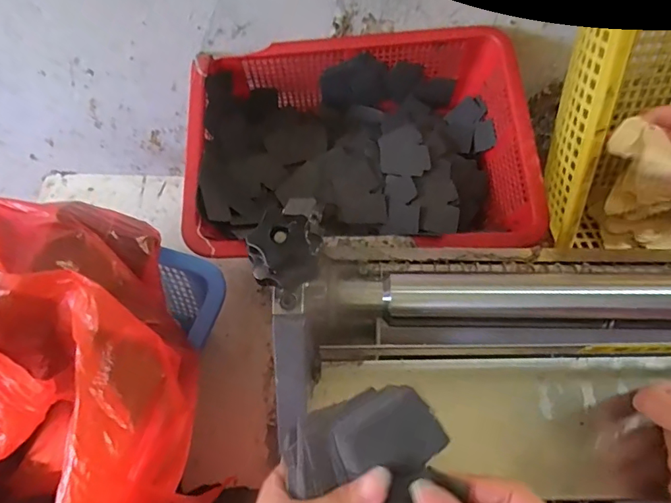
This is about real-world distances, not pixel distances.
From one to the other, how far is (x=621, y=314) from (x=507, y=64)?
1.172 ft

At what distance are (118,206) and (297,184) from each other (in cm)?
27.8

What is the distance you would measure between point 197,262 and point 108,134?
0.402 metres

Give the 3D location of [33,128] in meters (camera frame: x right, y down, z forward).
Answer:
(-0.475, -0.194, 0.749)

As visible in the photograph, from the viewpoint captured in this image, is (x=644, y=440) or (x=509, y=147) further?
(x=509, y=147)

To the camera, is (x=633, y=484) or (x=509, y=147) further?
(x=509, y=147)

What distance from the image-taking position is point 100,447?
0.298 meters

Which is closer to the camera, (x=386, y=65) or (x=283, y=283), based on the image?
(x=283, y=283)

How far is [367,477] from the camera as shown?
0.258 metres

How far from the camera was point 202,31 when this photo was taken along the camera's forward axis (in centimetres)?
59.3

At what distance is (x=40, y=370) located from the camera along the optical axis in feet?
1.225

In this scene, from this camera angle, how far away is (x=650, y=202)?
59.2 centimetres

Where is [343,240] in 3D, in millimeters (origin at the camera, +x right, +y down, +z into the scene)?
(9, -11, 507)

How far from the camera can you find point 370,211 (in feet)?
1.895

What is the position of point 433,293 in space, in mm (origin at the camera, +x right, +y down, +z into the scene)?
(76, 32, 369)

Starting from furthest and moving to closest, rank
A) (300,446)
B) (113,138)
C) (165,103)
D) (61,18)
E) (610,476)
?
(113,138), (165,103), (61,18), (610,476), (300,446)

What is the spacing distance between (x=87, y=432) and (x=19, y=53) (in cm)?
53.4

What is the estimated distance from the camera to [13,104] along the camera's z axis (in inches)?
27.55

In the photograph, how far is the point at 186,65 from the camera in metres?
0.633

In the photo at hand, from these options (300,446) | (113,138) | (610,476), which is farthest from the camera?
(113,138)

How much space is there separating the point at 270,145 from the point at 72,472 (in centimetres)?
46.0

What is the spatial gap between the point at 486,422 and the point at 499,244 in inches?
7.72

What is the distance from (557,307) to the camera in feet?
1.191
